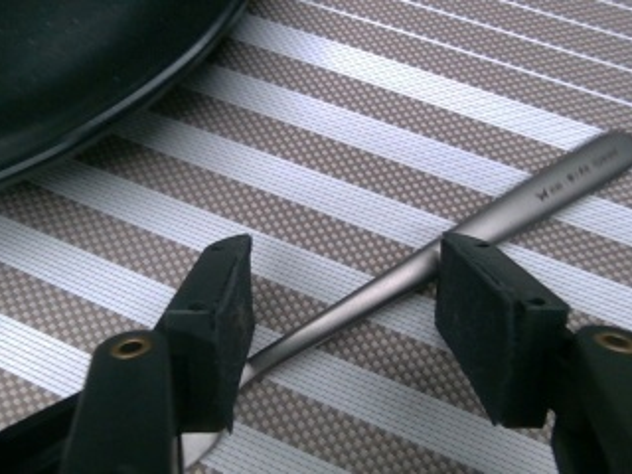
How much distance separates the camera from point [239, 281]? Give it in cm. 8 centimetres.
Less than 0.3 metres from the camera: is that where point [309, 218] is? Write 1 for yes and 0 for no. 1
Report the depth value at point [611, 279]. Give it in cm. I'd estimate 11 centimetres.
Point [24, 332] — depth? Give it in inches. About 4 inches.
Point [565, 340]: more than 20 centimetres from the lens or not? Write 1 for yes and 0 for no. 0
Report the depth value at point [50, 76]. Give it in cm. That's 12 centimetres.
